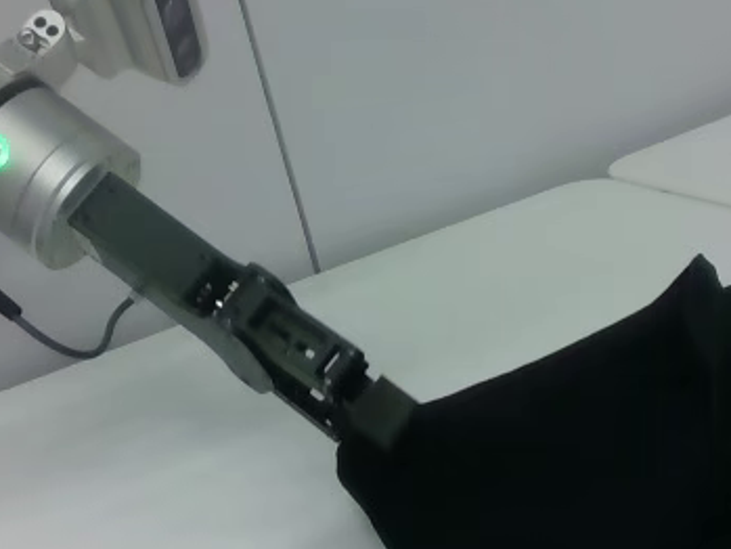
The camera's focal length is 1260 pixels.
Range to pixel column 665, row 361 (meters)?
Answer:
~0.544 meters
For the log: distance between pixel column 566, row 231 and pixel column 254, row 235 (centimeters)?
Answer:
~19.6 centimeters
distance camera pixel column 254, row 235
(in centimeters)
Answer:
~80.2 centimeters
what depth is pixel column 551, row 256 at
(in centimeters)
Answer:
~72.0 centimeters
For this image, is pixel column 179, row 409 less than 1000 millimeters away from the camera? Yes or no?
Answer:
Yes
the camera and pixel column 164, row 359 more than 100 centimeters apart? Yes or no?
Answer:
No
